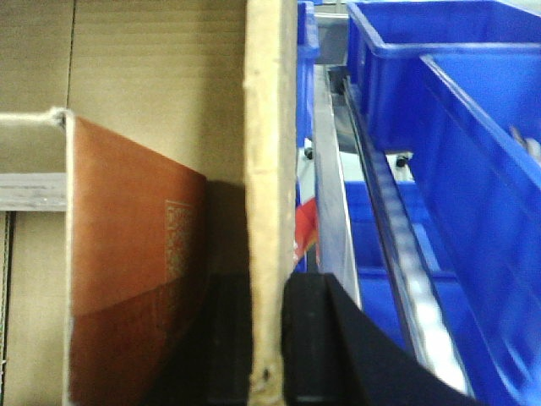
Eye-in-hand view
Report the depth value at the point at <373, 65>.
0.640 metres from the camera.
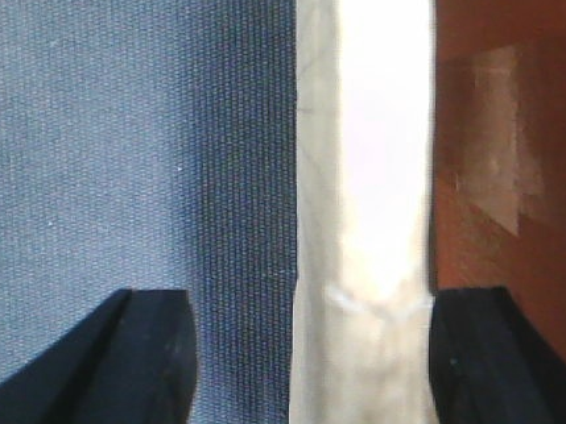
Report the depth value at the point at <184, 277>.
0.251 metres from the camera.
